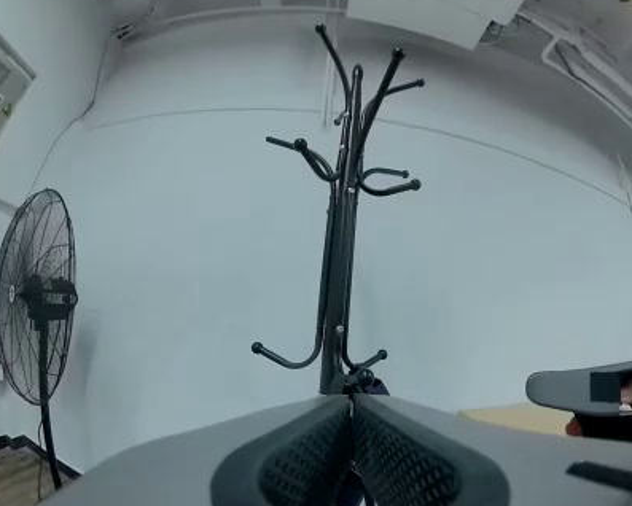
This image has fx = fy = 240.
[request] When you look at this photo, can you tell me which of the two, the point at (343, 62) or the point at (231, 250), is positioned farther away from the camera that took it?
[a] the point at (231, 250) [b] the point at (343, 62)
[reply] [b] the point at (343, 62)
[request] the rack @ (341, 223) or the point at (527, 158) nearer to camera
[a] the point at (527, 158) [b] the rack @ (341, 223)
[reply] [b] the rack @ (341, 223)
[request] Which is closer to where the photo was taken from, the point at (228, 69) or the point at (247, 311)?
[a] the point at (247, 311) [b] the point at (228, 69)
[reply] [a] the point at (247, 311)
[request] Range to the point at (158, 314)?
[a] 548 mm [b] 1877 mm [c] 1014 mm [d] 3472 mm
[reply] [c] 1014 mm
[request] From this vantage point, how far off is the point at (261, 66)?
[a] 762 mm [b] 1440 mm
[reply] [b] 1440 mm
[request] How far does the point at (228, 69) sit from the rack @ (341, 223)?
[a] 482 mm [b] 908 mm [c] 256 mm [d] 1708 mm
[reply] [d] 1708 mm
